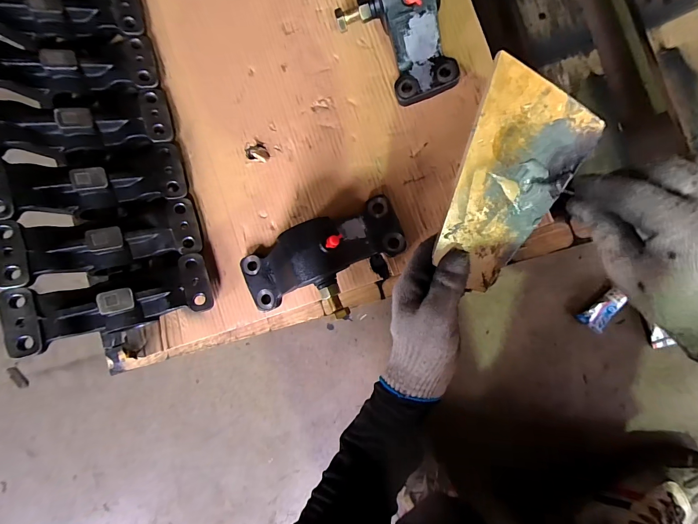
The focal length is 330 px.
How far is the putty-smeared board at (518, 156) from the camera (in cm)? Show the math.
Endpoints: (555, 84), (434, 263)
Real span ≈ 19.2 cm
Span in the image = √((555 - 434)² + (263 - 84)²) = 216 px
Distance from the camera = focal length · real span / span in the image = 330 · 19.2 / 216 = 29.3 cm
